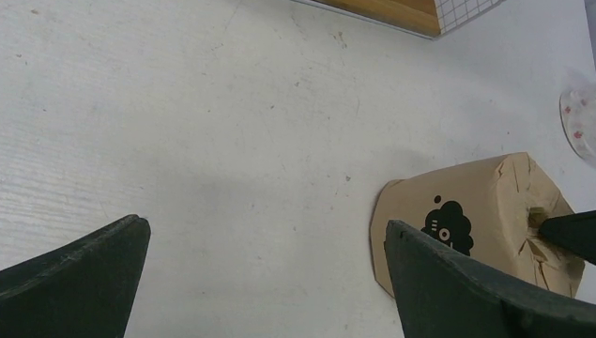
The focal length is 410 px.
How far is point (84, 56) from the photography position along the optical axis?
0.770 ft

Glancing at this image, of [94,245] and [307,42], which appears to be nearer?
[94,245]

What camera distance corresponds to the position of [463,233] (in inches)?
10.38

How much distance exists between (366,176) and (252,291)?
0.468 ft

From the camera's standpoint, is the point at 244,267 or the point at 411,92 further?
the point at 411,92

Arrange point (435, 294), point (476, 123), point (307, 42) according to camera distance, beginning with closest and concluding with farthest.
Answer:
point (435, 294)
point (307, 42)
point (476, 123)

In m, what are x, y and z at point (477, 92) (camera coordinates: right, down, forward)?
(0.209, -0.089, 0.486)

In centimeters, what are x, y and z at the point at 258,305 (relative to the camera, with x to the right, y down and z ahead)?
(-2.6, 9.0, 26.5)

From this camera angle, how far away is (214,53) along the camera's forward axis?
0.944ft

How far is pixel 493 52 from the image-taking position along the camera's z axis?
533 millimetres

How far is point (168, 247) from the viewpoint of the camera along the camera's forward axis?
23.9 cm

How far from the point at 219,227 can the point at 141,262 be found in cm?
12.0

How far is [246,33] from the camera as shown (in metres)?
0.309

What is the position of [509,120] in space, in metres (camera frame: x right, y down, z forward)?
(0.262, -0.060, 0.517)

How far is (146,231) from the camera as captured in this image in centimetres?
14.9

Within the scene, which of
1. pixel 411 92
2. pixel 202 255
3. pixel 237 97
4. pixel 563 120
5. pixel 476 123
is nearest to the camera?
pixel 202 255

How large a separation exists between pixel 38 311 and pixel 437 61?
44.9 centimetres

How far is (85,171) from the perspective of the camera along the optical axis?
0.222 meters

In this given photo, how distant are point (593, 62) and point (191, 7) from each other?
2.662 feet

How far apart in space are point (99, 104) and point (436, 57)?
35.6cm

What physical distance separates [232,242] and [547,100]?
0.539 metres

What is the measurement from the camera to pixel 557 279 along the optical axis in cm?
26.3
